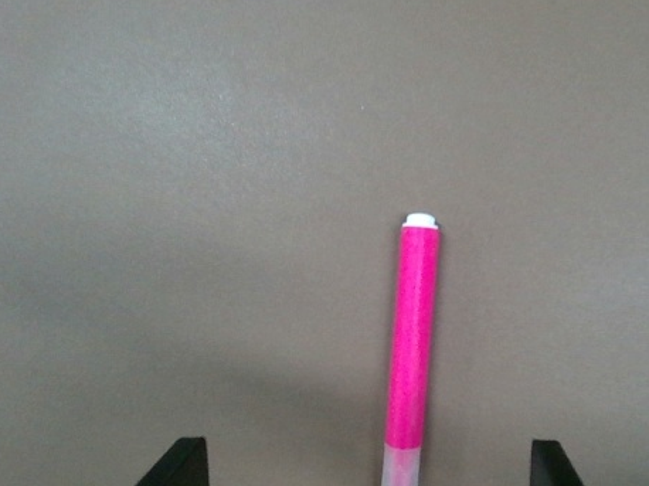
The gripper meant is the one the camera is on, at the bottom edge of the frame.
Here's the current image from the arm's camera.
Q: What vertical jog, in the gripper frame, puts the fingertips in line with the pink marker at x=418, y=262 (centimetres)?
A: up 5.8
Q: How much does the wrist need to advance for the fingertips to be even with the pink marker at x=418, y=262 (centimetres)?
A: 6.8
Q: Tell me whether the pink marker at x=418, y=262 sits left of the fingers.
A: no
